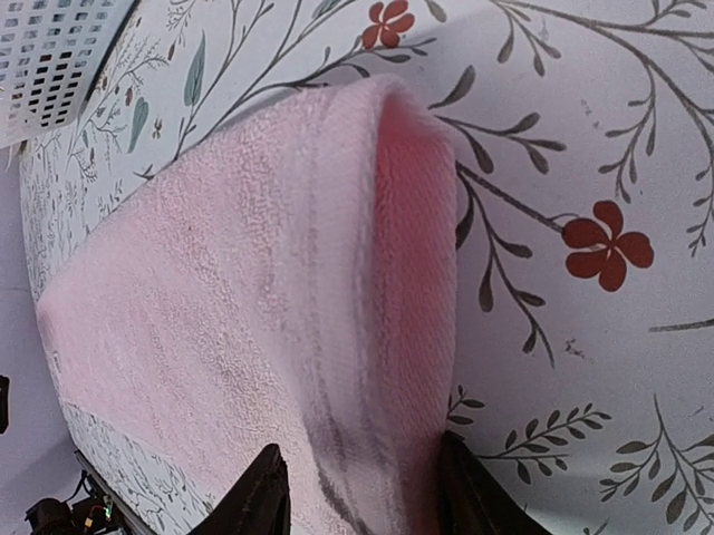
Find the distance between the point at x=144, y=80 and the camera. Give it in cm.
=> About 16.1 centimetres from the camera.
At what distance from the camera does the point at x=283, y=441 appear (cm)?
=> Its depth is about 11.8 centimetres.
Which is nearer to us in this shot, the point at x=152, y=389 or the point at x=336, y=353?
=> The point at x=336, y=353 is nearer.
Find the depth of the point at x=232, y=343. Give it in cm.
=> I'd say 12.4 centimetres.
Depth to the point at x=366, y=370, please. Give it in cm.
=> It's 8.2 centimetres away.
